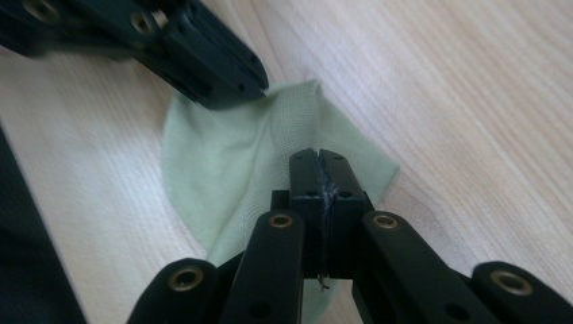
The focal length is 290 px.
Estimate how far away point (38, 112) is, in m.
0.126
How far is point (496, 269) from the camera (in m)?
0.056
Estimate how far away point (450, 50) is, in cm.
13.9
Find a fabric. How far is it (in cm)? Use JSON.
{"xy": [230, 146], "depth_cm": 12.6}
